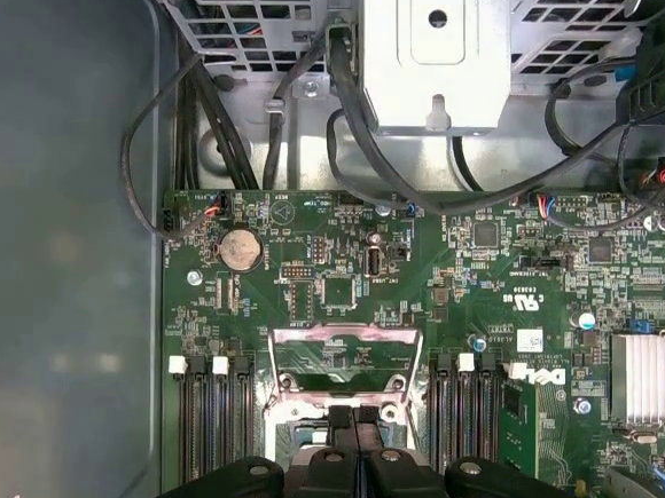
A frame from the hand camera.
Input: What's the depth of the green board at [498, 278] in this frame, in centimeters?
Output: 22.9
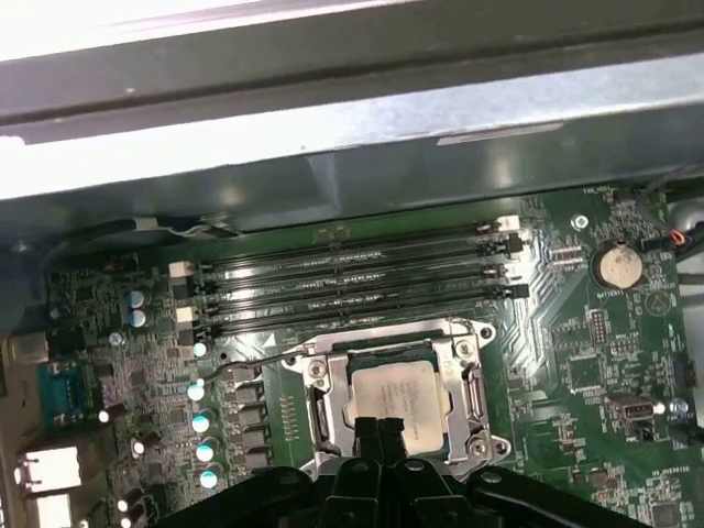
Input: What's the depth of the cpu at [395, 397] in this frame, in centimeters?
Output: 20.0
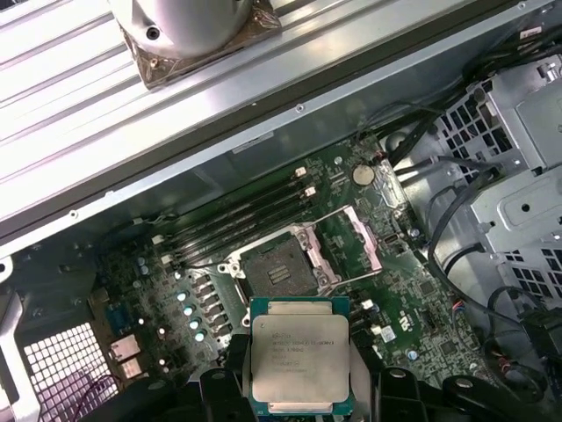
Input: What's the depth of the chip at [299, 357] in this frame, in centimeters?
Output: 15.3
